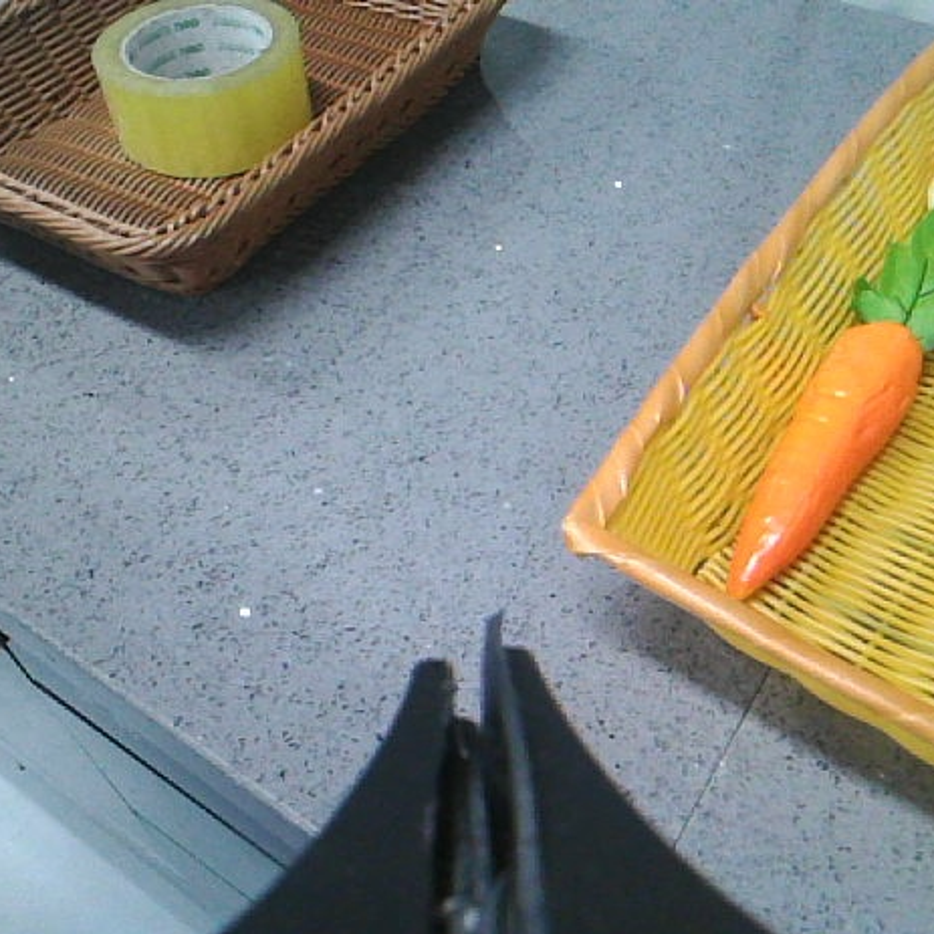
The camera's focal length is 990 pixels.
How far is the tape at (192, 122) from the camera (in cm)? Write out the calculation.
True span ≈ 10.3 cm
Edge pixels: (108, 102), (303, 69)
Apparent span = √((303 - 108)² + (102 - 69)²) = 198 px
Depth = focal length × true span / apparent span = 990 × 10.3 / 198 = 51.5 cm
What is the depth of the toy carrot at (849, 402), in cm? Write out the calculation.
True span ≈ 3.7 cm
Edge pixels: (810, 380), (896, 429)
Apparent span = √((896 - 810)² + (429 - 380)²) = 99 px
Depth = focal length × true span / apparent span = 990 × 3.7 / 99 = 37.0 cm
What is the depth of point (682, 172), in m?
0.553
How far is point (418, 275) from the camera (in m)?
0.505
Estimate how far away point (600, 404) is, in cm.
44.4
